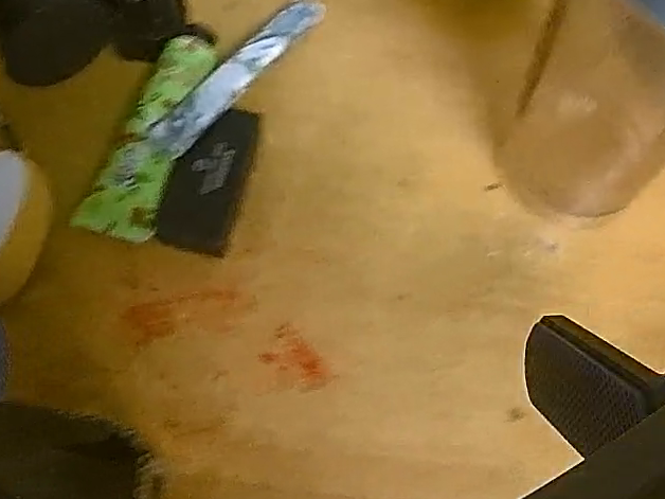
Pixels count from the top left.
Q: Would a small pan to the right move the green packet at (x=147, y=140) closer to the edge of the picture?
A: yes
Q: To tow the black card at (x=211, y=182) closer to the centre of the photo, which side of it should the rope be tied to, left or right?
A: right
Q: Ignoring the half of the frame that the black card at (x=211, y=182) is missing from, which half remains to look at, left or right?
A: left
